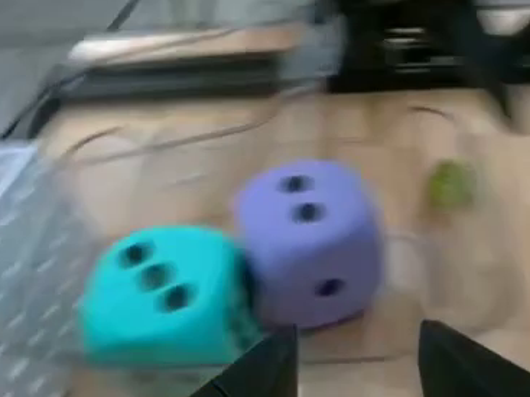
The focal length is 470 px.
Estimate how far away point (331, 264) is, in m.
0.274
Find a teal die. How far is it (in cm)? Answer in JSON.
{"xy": [165, 296], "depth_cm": 24.4}
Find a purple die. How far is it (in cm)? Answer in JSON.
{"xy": [314, 243], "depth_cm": 26.2}
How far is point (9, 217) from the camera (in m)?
0.255
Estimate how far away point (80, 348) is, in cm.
31.3
